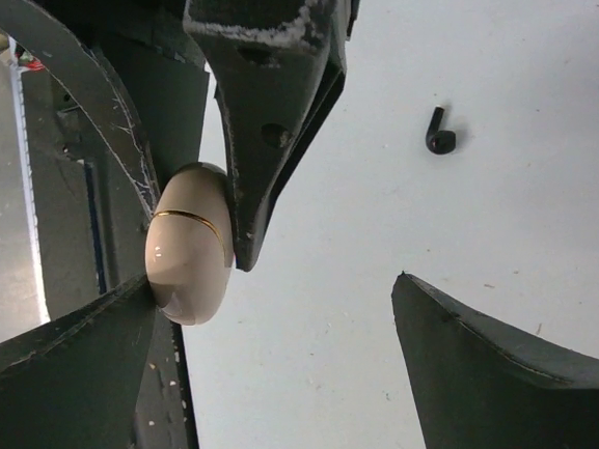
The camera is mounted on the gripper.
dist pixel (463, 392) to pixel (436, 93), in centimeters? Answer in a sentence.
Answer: The real-world distance between pixel (463, 392) and pixel (436, 93) is approximately 23.6 centimetres.
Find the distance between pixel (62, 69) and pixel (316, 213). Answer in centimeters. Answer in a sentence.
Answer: A string stretched from pixel (62, 69) to pixel (316, 213) would measure 22.5 centimetres.
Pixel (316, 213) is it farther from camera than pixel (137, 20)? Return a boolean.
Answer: true
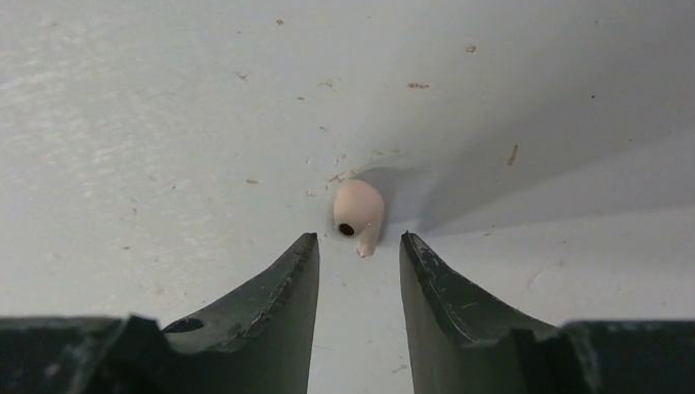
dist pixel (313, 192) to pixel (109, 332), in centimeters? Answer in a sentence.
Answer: The real-world distance between pixel (313, 192) and pixel (109, 332) is approximately 11.4 centimetres.
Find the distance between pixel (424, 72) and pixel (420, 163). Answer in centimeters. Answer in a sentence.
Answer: A string stretched from pixel (424, 72) to pixel (420, 163) would measure 2.9 centimetres.
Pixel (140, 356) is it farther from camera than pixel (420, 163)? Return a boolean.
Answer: false
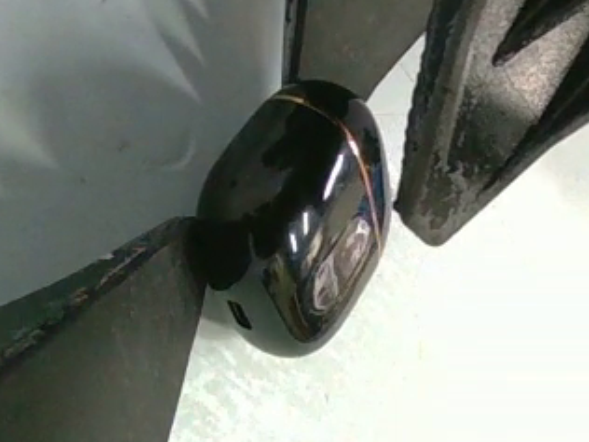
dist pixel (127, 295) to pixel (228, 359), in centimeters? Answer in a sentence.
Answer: The real-world distance between pixel (127, 295) and pixel (228, 359) is approximately 5.7 centimetres.
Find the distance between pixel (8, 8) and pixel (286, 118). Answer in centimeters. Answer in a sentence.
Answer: A string stretched from pixel (8, 8) to pixel (286, 118) would measure 4.8 centimetres.
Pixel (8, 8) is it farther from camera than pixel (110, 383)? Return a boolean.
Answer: true
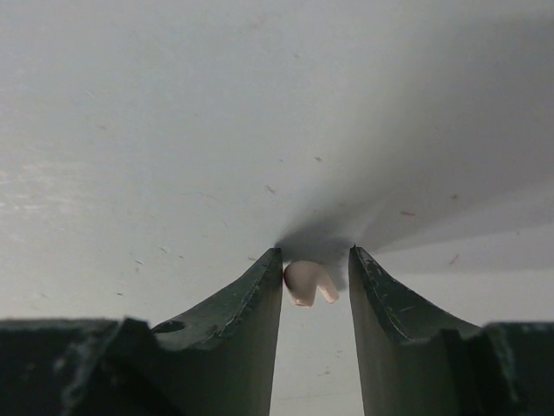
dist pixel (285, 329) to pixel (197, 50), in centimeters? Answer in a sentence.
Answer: The real-world distance between pixel (285, 329) and pixel (197, 50) is approximately 13.6 centimetres.
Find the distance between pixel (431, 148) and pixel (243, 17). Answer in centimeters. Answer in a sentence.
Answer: A string stretched from pixel (431, 148) to pixel (243, 17) would measure 6.8 centimetres.
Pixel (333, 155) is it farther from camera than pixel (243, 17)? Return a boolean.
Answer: true
